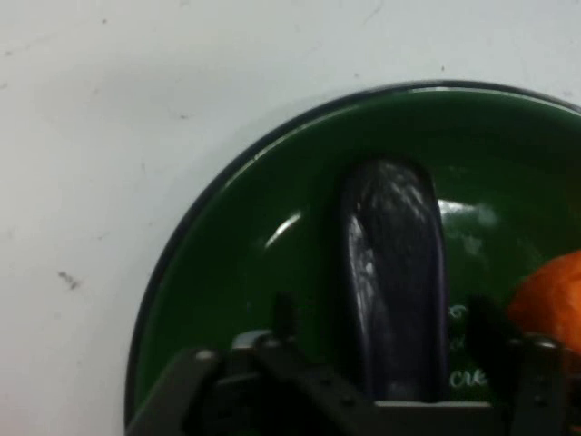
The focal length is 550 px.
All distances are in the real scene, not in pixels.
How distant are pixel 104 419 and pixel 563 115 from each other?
209mm

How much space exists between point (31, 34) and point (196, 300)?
162mm

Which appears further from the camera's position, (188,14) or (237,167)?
(188,14)

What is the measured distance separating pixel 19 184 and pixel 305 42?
0.145m

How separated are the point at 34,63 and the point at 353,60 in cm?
15.1

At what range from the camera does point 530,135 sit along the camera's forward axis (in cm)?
21.0

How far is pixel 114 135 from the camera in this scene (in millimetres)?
251

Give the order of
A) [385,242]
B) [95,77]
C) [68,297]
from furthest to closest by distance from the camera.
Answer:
[95,77], [68,297], [385,242]

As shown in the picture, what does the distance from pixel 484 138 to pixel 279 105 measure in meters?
0.089

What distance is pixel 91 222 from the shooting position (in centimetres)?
24.1

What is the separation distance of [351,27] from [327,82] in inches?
1.15

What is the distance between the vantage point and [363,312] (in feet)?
0.636

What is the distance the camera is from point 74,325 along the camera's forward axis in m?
0.231

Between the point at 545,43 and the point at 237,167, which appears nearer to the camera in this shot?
the point at 237,167

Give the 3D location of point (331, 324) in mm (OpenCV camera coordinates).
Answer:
(16, 42, 216)

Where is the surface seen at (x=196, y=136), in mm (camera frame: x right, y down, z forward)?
(-43, -36, 247)

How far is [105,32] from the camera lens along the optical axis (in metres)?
0.265

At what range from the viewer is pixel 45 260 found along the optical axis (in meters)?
0.239

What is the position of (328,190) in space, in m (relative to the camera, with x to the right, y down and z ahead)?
(0.015, -0.011, 0.224)

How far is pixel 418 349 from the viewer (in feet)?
0.618

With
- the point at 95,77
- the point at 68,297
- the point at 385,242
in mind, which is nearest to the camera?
the point at 385,242

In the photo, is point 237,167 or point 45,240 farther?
point 45,240

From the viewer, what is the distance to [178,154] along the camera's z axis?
0.807 feet
